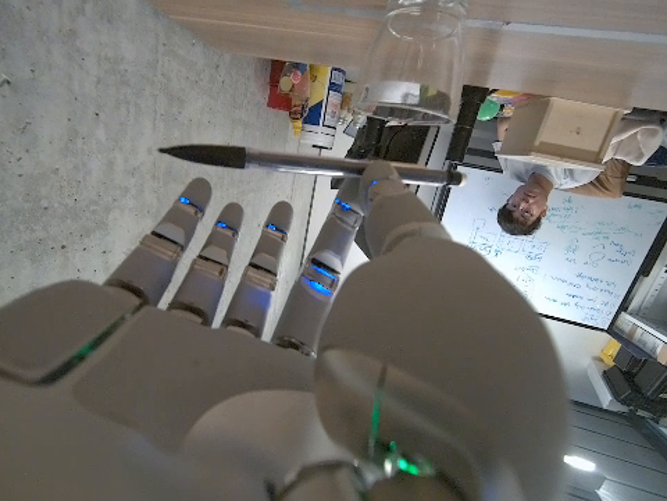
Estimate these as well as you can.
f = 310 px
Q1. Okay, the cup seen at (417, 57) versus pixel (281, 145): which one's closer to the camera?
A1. The cup seen at (417, 57).

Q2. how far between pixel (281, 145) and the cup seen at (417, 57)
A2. 109.9 cm.

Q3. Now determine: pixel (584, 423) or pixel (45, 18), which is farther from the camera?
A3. Pixel (584, 423).

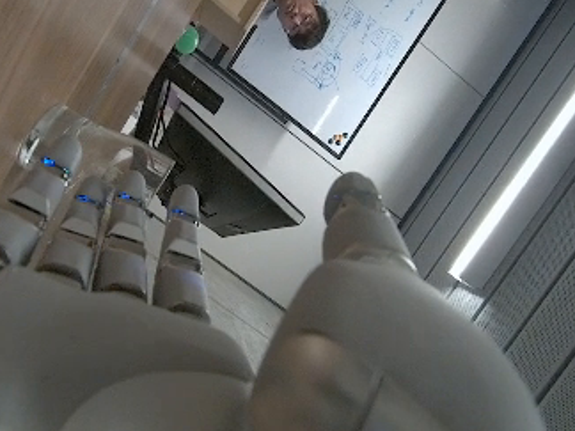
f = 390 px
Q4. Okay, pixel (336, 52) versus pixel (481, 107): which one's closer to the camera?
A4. Pixel (336, 52).

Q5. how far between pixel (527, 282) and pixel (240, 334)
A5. 120.9 cm.

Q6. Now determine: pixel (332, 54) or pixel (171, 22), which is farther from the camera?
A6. Pixel (332, 54).

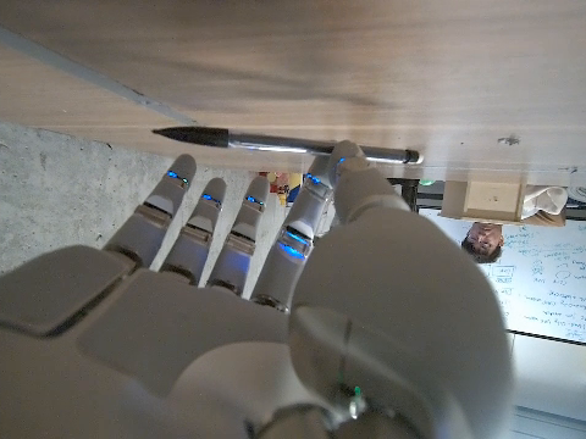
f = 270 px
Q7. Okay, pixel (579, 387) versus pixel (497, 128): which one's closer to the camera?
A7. Pixel (497, 128).

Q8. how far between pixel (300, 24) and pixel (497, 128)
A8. 18.6 cm.

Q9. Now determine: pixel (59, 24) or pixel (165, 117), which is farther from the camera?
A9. Pixel (165, 117).

